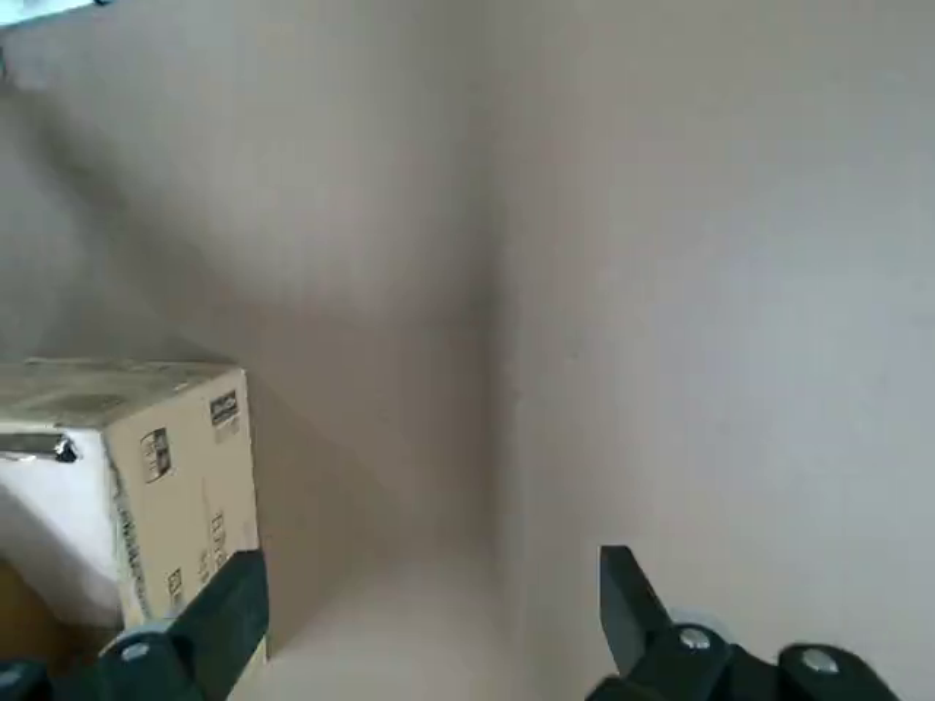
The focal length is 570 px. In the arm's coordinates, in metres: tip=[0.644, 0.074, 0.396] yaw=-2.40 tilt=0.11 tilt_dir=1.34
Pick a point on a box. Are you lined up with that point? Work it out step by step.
Box: at (127, 500)
Going straight down, the gripper lands at: (500, 337)
Error right in the picture: about -0.256 m
Error up in the picture: about -0.092 m
Picture right, in the arm's axes = (cos(yaw), sin(yaw)) = (cos(-2.40), sin(-2.40)) = (-0.737, -0.675)
Picture up, in the arm's axes = (-sin(yaw), cos(yaw)) = (0.675, -0.737)
Move = error right * picture right + error up * picture up = -0.256 * (-0.737, -0.675) + (-0.092) * (0.675, -0.737) = (0.127, 0.241) m
New position = tip + move = (0.644, 0.074) + (0.127, 0.241) = (0.771, 0.315) m
Distance to move = sqrt(0.127^2 + 0.241^2) = 0.272 m
Lined up (within 0.02 m)? 0.272 >= 0.02, so no
